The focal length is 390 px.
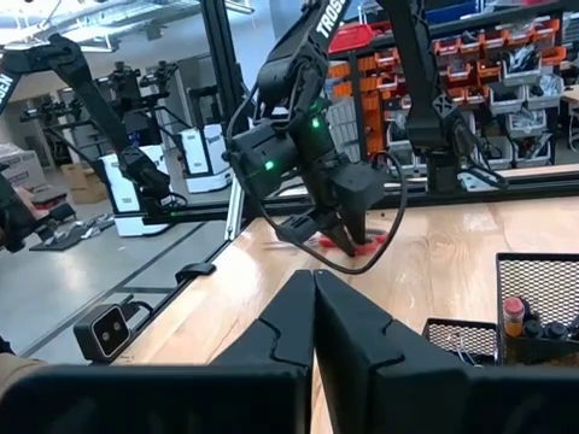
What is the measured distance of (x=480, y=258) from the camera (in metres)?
0.47

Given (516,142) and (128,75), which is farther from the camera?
(128,75)

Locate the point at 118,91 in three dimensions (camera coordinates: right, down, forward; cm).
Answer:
(-131.1, -96.7, 292.3)

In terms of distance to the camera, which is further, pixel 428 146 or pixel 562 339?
pixel 428 146

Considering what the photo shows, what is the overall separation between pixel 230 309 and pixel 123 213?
113.00 inches

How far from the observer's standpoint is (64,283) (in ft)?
8.50

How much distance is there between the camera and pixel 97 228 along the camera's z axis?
137.17 inches

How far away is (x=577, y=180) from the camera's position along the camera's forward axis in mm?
602

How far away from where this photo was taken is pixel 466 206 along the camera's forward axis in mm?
625

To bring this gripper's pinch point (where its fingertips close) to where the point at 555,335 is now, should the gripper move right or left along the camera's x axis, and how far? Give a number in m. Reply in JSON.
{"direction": "right", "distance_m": 0.119}

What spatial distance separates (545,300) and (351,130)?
2178 millimetres

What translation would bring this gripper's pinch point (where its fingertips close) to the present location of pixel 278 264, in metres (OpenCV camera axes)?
(-0.022, 0.048, 0.440)

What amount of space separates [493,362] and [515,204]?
37.5cm

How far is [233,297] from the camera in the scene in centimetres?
48.7

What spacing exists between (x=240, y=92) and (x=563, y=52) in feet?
5.46

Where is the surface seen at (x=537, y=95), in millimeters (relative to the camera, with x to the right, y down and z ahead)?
(1059, -519, 1706)

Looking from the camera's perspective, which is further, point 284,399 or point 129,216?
point 129,216

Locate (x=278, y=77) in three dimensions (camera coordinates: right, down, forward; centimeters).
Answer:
(-1.4, -16.0, 44.8)

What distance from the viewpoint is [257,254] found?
23.32 inches

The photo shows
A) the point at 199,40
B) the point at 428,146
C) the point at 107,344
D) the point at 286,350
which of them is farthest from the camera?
the point at 199,40

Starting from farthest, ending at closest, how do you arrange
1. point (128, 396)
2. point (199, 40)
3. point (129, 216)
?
point (199, 40)
point (129, 216)
point (128, 396)

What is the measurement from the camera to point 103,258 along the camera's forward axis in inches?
114.52

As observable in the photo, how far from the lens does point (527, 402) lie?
0.115ft

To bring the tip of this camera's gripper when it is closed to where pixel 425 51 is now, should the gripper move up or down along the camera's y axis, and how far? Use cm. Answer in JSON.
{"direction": "up", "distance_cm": 26.6}

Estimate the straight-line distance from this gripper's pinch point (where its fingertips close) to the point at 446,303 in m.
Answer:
0.34

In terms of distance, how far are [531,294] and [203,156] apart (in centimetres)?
349.4

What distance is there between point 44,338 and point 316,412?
2159 millimetres
